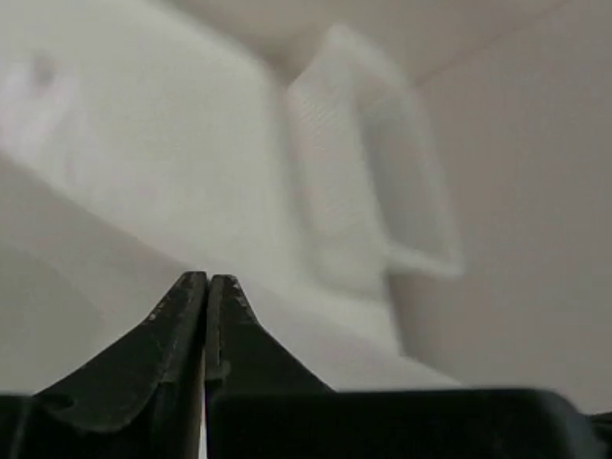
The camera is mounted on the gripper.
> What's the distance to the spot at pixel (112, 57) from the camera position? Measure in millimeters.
615
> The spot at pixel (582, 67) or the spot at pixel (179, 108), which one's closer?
spot at pixel (179, 108)
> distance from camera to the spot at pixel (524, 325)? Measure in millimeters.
873
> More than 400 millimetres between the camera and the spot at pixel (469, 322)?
yes
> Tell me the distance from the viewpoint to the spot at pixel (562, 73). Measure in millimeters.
912
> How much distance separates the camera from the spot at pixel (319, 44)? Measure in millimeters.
890
